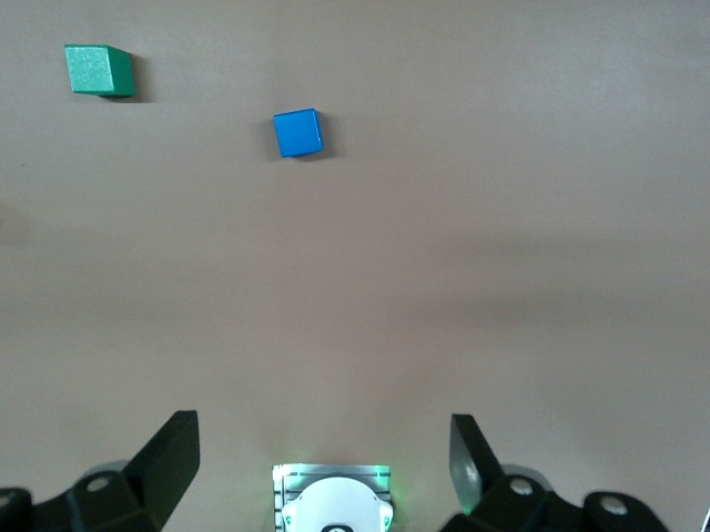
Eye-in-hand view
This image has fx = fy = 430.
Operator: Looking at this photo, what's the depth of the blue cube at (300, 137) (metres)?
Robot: 0.507
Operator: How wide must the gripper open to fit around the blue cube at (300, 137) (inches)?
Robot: 2.0
